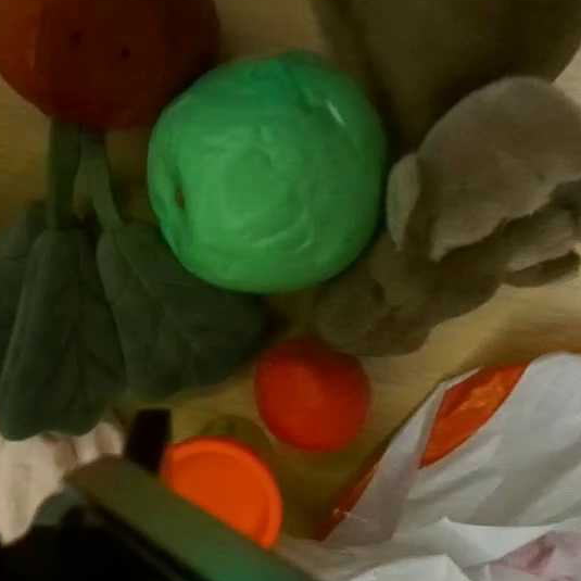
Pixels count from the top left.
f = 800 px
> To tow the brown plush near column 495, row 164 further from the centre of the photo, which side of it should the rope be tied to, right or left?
right
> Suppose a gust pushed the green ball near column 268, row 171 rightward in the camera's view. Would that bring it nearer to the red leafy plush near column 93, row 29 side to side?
no
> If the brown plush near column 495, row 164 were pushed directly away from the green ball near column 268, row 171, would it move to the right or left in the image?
right
